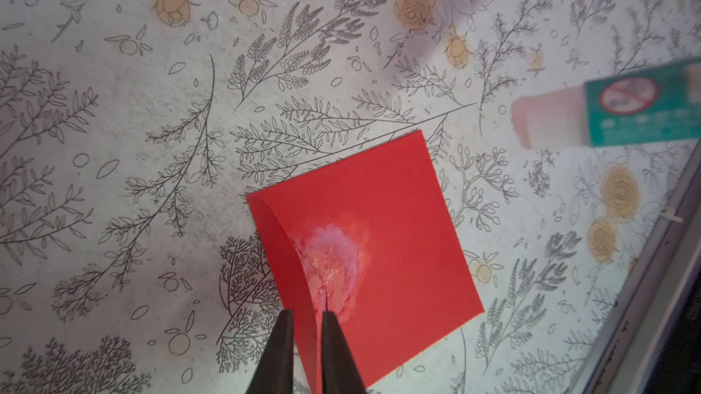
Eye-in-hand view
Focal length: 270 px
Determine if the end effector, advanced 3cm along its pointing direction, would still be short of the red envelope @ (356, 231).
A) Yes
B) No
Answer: A
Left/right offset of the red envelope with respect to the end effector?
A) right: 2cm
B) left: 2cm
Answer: A
